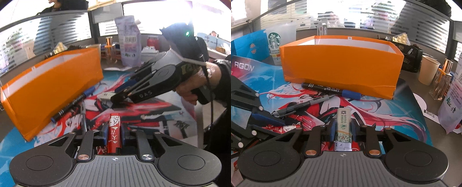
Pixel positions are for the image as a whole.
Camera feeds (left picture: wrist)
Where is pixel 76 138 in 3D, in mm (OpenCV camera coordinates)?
(-34, 40, 85)

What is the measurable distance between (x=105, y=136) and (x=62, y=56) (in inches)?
16.16

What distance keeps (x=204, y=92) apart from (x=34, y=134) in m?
0.35

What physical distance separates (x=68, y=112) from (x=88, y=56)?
0.499 feet

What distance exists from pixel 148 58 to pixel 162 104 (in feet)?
0.97

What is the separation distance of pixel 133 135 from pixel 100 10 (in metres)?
0.78

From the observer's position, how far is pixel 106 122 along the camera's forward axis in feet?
0.63

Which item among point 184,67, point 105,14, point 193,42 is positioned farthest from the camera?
point 105,14

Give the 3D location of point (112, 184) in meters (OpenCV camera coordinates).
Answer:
(-0.002, 0.043, 0.038)

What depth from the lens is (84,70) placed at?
0.882 ft

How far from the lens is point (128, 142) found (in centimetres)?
9.3

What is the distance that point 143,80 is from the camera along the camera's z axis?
0.17 metres

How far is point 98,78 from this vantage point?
33.1 centimetres

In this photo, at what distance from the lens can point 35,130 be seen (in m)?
0.17

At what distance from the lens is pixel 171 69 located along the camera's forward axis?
0.450 feet

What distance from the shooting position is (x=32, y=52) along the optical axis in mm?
386

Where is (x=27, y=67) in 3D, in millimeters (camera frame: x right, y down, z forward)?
(-416, -131, 379)

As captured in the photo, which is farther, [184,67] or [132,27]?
[132,27]

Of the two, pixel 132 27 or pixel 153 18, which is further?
pixel 153 18

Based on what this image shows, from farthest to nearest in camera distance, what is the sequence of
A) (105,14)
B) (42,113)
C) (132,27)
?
1. (105,14)
2. (132,27)
3. (42,113)

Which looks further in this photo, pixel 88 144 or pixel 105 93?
pixel 105 93

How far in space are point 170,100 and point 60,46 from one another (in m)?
0.58

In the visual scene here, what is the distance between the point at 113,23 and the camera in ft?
1.96
